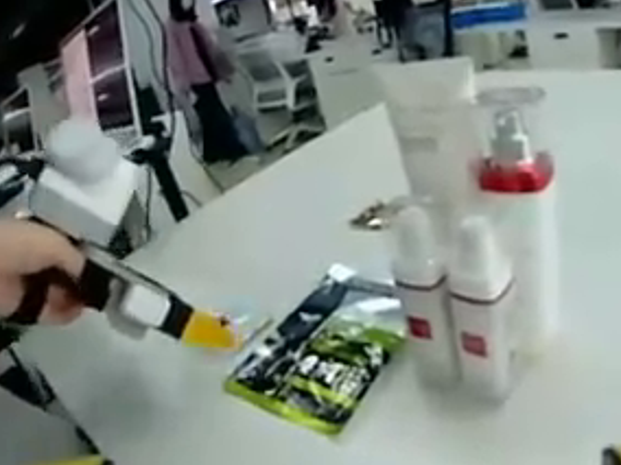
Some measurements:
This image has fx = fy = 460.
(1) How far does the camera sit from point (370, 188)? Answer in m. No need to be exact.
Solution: about 0.59 m
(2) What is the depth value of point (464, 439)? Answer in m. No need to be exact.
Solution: about 0.23 m
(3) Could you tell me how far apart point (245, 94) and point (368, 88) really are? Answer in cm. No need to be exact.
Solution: about 117 cm
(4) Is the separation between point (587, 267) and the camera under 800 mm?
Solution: yes
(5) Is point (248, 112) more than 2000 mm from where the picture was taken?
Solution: yes
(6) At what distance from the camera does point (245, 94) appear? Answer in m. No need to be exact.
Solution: about 3.57 m
